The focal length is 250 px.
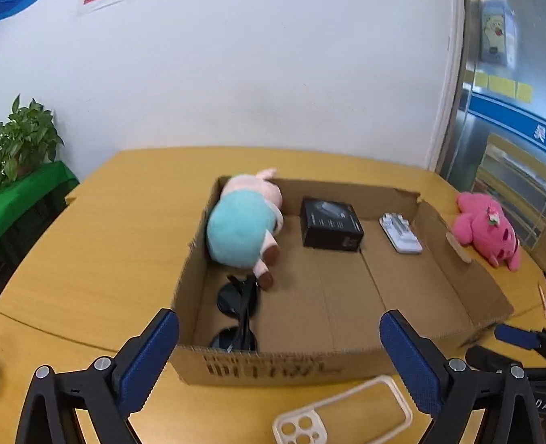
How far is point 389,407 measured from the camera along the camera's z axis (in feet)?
0.656

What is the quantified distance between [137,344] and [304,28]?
0.949m

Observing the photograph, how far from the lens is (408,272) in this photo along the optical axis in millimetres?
387

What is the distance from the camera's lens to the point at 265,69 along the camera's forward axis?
2.472ft

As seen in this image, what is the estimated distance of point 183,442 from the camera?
0.159 metres

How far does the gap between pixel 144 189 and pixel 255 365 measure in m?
0.547

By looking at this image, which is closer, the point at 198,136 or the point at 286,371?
the point at 286,371

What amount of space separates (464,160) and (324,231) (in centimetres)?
95.9

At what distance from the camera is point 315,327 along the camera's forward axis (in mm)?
289

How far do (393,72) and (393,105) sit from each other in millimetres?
140

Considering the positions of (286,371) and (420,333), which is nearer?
(286,371)

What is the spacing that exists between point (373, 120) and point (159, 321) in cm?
100.9

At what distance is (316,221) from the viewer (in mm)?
411

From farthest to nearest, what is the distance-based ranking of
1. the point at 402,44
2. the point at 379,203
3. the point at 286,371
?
the point at 402,44 > the point at 379,203 > the point at 286,371

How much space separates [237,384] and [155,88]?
93.4 centimetres

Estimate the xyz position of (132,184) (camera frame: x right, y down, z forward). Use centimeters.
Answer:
(-38.3, -10.8, 59.7)

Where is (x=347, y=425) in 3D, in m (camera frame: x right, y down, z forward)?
(0.077, 0.211, 0.186)

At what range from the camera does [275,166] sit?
29.72 inches

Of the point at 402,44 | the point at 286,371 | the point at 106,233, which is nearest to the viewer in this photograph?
the point at 286,371

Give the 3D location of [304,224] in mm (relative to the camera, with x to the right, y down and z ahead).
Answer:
(56, 3, 435)

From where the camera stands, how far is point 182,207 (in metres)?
0.514

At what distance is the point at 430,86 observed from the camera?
0.779 meters

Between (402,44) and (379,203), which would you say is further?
(402,44)
